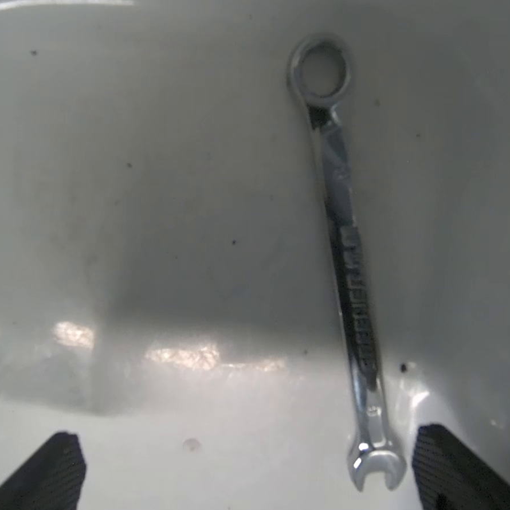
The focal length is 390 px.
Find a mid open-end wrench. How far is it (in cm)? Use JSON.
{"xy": [372, 458], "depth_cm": 12.0}
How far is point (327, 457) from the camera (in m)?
0.119
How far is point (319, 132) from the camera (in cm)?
9.1
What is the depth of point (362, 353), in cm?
11.0
